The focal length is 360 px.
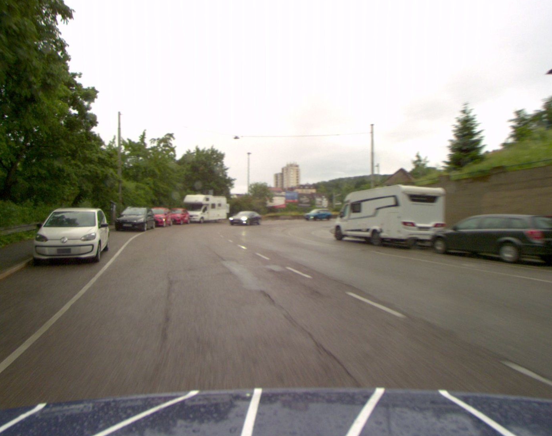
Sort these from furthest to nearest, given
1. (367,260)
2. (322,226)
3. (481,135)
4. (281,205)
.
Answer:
(281,205)
(322,226)
(481,135)
(367,260)

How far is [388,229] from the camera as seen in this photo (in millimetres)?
16112

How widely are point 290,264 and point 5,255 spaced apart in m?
8.62

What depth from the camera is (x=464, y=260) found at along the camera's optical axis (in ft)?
41.1

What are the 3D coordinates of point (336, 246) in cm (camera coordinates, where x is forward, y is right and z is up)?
(1705, 277, -130)

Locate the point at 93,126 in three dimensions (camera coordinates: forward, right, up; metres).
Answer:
(19.89, -10.41, 5.21)

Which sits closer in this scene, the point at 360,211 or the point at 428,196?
the point at 428,196

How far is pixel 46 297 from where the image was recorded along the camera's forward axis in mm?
6679

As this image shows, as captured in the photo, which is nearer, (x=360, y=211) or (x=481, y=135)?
(x=360, y=211)

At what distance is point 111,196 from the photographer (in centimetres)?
2794

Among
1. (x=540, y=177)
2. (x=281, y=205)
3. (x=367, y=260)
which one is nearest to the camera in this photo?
(x=367, y=260)

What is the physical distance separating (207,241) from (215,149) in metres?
34.8

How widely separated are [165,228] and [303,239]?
1154cm

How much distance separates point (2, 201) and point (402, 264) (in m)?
18.7

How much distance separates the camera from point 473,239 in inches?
475

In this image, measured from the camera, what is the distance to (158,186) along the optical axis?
34730 millimetres

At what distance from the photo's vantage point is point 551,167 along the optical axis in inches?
590

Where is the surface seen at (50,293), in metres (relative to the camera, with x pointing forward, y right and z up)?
(7.00, -4.50, -1.48)

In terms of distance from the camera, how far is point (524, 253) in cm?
1055

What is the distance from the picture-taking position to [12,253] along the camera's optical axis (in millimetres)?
10981

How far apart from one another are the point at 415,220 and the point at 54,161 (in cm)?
1745

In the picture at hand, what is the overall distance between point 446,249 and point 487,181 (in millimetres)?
6382

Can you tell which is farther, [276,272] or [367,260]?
[367,260]
